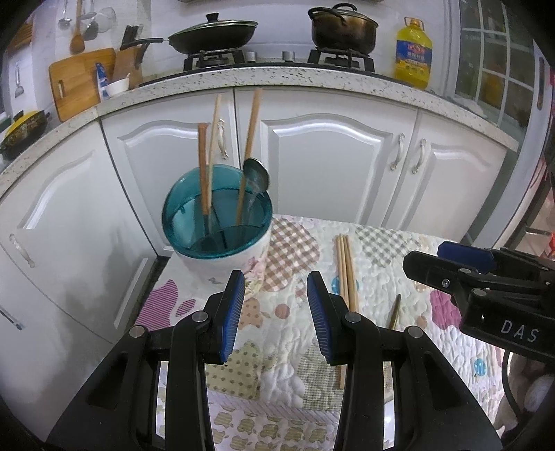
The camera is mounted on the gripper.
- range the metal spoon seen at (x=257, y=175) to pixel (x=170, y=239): 11.1 cm
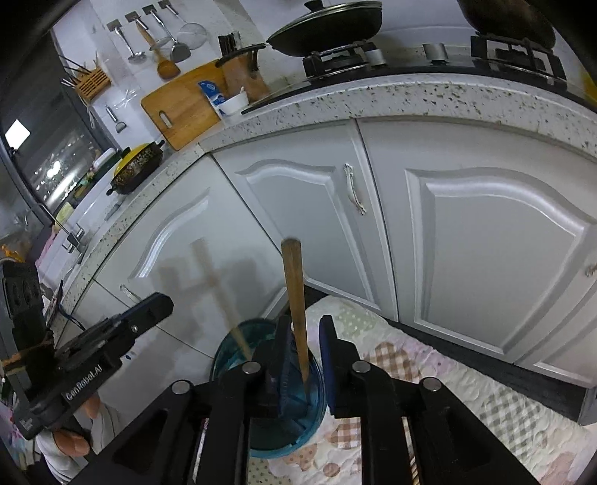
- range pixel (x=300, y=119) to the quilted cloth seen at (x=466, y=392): 42.0 cm
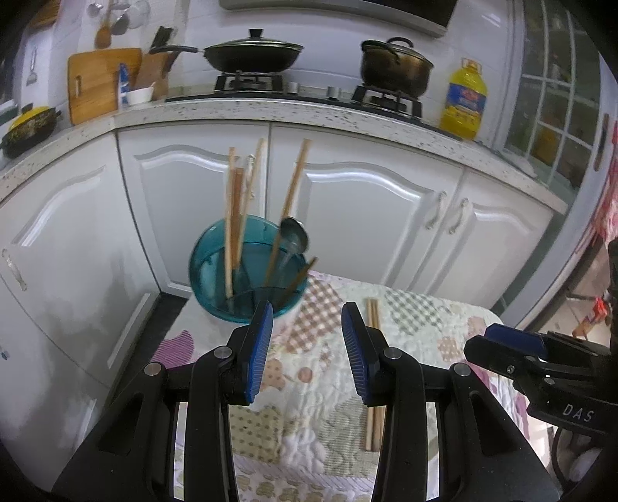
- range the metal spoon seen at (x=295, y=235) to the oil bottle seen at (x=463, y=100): 91.3 cm
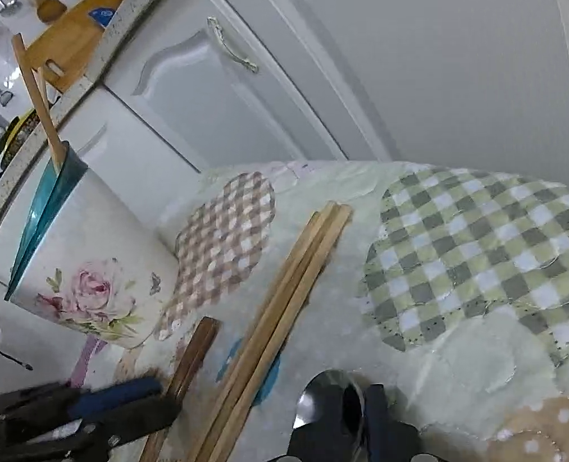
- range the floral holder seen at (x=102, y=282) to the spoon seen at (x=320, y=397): 17.3 cm
